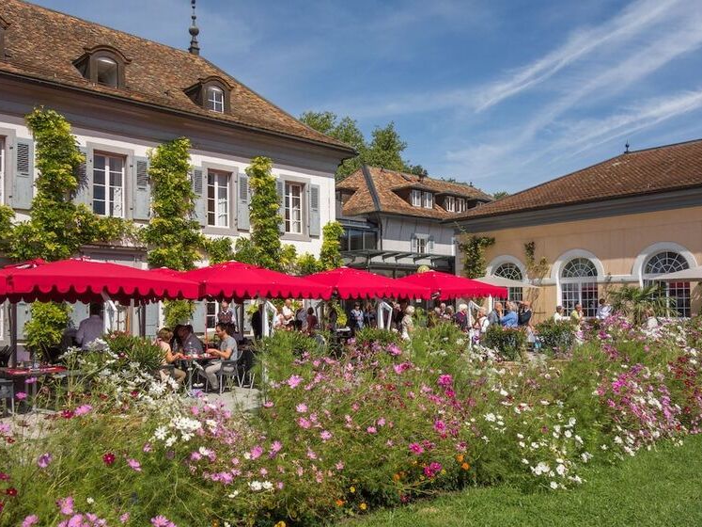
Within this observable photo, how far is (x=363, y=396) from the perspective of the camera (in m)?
5.55

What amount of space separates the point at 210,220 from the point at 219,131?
2.42 meters

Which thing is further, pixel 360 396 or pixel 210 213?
pixel 210 213

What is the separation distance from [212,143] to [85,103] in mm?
3530

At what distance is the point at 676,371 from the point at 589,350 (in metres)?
1.43

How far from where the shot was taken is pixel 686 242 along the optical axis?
19.2 metres

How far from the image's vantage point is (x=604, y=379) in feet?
24.0

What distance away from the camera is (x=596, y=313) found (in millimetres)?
20782

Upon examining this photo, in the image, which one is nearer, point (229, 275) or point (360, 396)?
point (360, 396)

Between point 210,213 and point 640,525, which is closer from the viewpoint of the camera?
point 640,525

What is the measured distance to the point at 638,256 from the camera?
794 inches

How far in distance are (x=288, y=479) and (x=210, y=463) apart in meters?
0.60

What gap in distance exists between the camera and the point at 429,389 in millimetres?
6091

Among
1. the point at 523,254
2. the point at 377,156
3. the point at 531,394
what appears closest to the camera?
the point at 531,394

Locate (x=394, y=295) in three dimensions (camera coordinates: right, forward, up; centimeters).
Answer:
(88, 1374, -64)

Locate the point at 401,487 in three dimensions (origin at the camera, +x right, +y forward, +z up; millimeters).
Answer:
(393, 5200, -1736)

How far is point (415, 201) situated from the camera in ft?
111

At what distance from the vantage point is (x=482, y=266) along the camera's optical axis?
80.1ft

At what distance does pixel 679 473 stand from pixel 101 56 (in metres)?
15.4

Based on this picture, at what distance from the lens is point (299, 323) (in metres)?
14.9

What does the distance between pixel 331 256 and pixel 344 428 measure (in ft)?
49.9

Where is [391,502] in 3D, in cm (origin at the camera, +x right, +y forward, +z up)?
(31, 524, -186)

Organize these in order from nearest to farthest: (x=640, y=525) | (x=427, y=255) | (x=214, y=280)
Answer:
(x=640, y=525)
(x=214, y=280)
(x=427, y=255)
